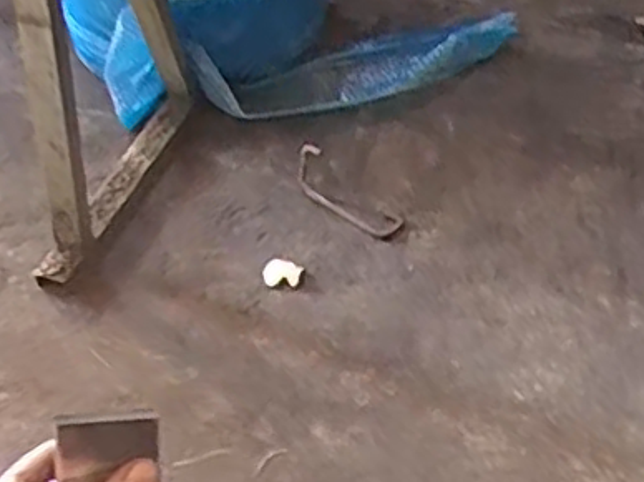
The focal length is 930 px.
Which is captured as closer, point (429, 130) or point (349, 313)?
point (349, 313)

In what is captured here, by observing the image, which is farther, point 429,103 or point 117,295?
point 429,103

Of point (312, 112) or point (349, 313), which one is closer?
point (349, 313)

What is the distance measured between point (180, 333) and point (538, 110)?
0.707 m

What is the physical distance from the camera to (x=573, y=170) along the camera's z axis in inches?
55.05

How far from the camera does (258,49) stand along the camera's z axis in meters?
1.448

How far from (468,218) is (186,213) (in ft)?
1.343

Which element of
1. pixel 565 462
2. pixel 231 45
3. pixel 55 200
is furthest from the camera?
pixel 231 45

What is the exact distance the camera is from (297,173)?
1398mm

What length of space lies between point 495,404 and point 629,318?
0.246 meters

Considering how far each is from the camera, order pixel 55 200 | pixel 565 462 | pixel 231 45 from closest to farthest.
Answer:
pixel 565 462
pixel 55 200
pixel 231 45

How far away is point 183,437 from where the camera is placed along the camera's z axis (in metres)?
1.146

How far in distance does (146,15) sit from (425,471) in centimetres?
74.7

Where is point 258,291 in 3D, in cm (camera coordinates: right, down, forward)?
(-8.7, 7.0, 128.8)

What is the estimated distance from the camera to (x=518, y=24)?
1622mm

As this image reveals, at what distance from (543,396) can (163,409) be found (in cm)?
48.1

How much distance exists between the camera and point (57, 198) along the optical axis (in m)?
1.253

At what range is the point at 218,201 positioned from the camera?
139.3 centimetres

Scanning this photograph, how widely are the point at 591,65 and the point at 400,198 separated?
47.6 cm

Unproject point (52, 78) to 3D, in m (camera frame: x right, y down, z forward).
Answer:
(-0.323, -0.194, 1.159)

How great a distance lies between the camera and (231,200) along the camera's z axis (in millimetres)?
1394

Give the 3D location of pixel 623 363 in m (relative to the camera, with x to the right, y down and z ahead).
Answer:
(0.398, 0.161, 1.200)

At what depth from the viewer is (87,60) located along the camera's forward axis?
1.487 metres
